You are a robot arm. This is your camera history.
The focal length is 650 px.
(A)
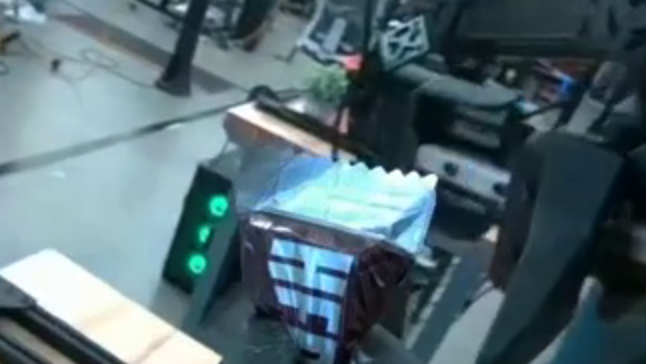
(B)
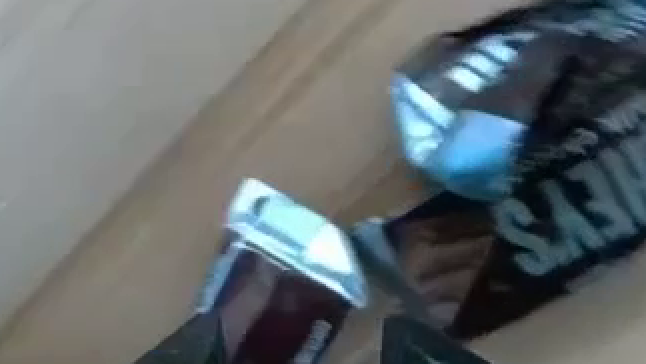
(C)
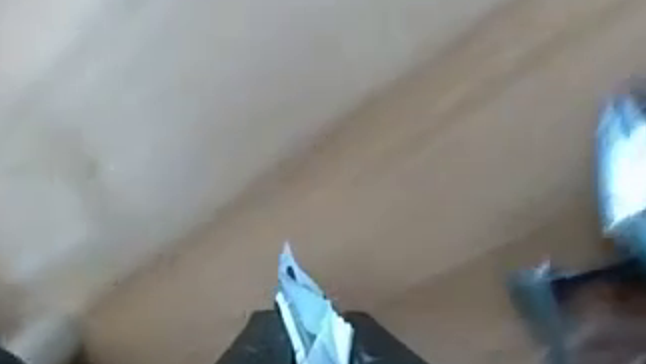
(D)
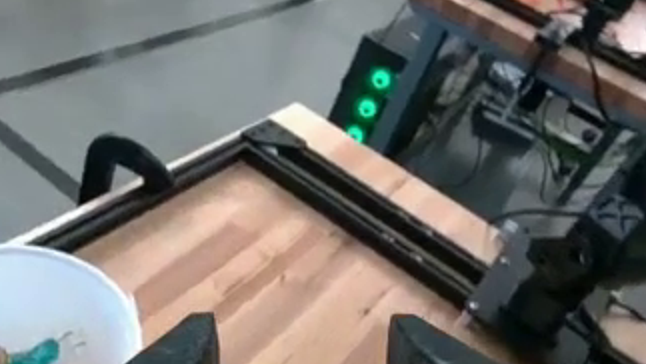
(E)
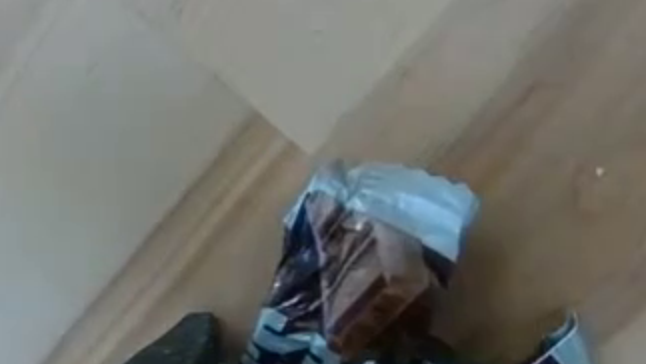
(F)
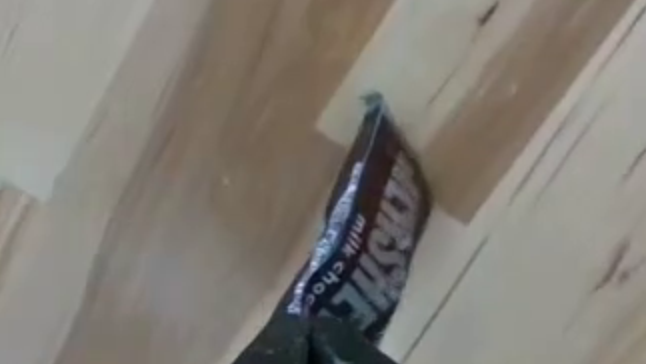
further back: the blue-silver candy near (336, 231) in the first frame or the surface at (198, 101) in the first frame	The surface at (198, 101) in the first frame
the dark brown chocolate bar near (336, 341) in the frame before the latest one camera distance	0.1 m
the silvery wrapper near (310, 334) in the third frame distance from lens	0.1 m
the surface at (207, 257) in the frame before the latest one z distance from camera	0.1 m
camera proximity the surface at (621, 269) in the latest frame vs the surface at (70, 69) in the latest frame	The surface at (70, 69) in the latest frame
